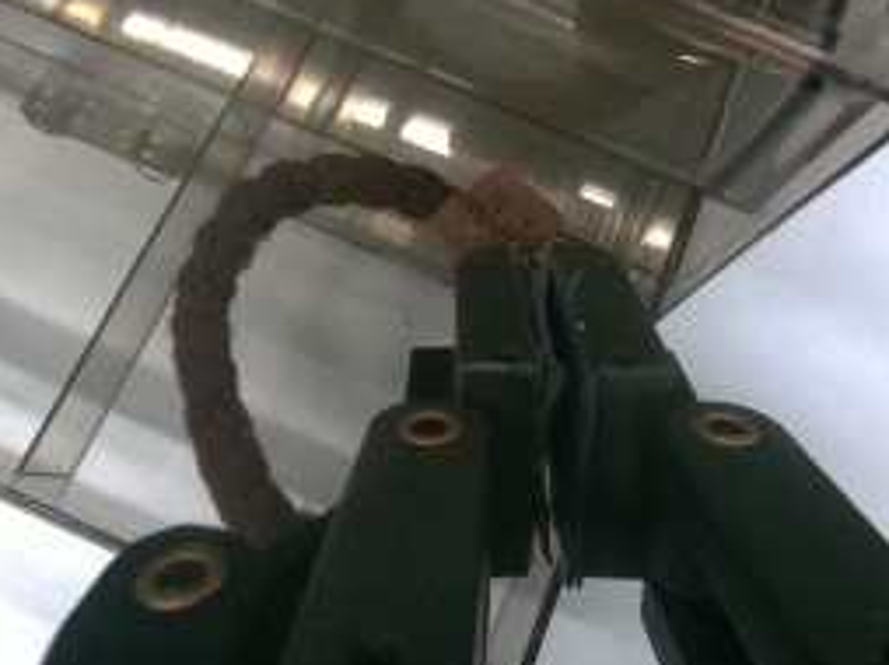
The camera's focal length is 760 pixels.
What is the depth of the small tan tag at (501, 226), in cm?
10.1
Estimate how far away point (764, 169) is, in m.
0.094
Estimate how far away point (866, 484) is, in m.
0.167
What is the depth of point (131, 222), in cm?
17.1
